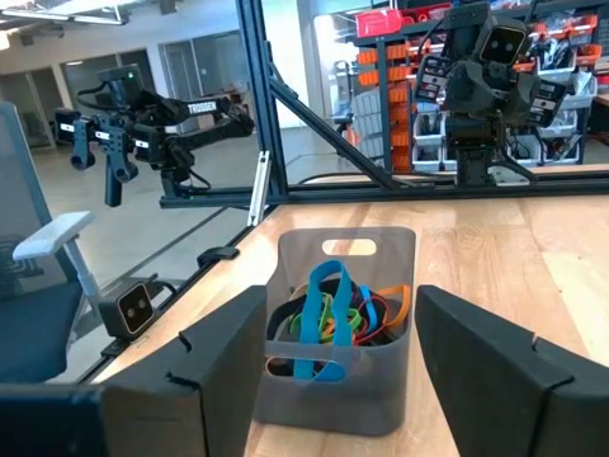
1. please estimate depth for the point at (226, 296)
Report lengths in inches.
Somewhere near 19.4 inches.
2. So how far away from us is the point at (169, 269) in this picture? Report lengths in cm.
257.6 centimeters, roughly.
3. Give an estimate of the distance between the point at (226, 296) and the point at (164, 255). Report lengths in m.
About 2.485 meters.
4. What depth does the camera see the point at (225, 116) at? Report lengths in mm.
Roughly 804 millimeters.
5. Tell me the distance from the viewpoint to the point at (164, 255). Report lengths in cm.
Around 281.4 centimeters.
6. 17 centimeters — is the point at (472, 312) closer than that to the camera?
yes
